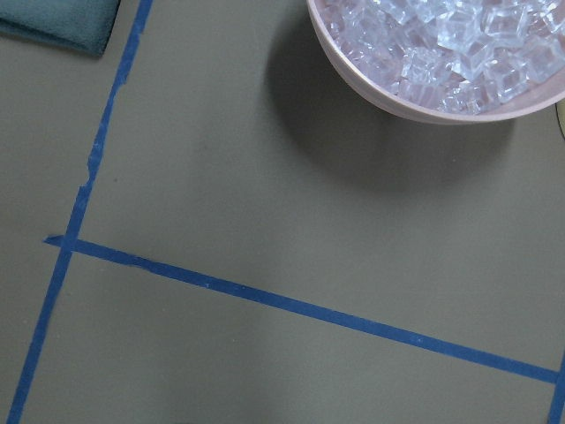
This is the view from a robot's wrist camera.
Query: How far away from the viewer does the spot at (411, 374) sit?
Result: approx. 317 millimeters
Query: Tell me how far into the scene the spot at (433, 104) sits, measured from the camera.
Result: approx. 268 millimeters
Query: Is the spot at (226, 40) less than 500 millimeters from the camera? Answer yes or no.
Result: yes
Query: Guess how far the spot at (342, 383) is from the lens.
Result: approx. 316 millimeters
Query: Please give distance of the spot at (433, 104) from the spot at (118, 275).
Result: approx. 261 millimeters
